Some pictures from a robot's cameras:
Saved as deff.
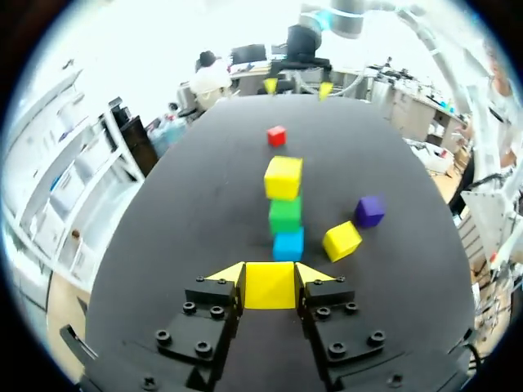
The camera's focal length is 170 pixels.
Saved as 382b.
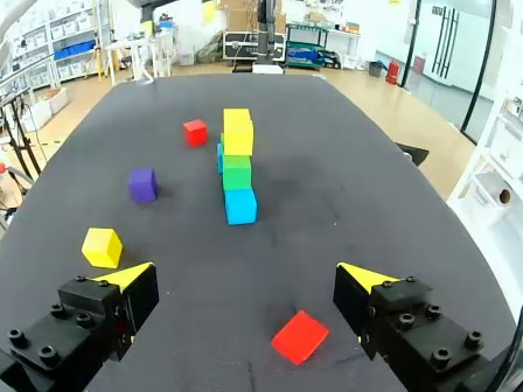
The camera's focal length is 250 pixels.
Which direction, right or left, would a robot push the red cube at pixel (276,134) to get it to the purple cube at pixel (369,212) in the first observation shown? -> right
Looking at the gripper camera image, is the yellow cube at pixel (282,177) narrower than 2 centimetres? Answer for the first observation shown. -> no
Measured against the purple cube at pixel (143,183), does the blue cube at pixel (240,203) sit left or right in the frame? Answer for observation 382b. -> right
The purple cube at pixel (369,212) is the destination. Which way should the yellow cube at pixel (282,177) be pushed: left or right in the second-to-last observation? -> right
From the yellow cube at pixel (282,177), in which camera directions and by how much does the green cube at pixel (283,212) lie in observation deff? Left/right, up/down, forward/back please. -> right 0.2 centimetres, down 3.4 centimetres, forward 1.2 centimetres
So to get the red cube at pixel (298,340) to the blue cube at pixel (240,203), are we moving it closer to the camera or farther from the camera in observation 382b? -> farther
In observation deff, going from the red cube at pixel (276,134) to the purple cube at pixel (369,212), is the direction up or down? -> down
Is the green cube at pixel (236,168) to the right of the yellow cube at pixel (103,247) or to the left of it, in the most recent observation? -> right
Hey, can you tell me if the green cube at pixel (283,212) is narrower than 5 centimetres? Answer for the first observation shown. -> yes
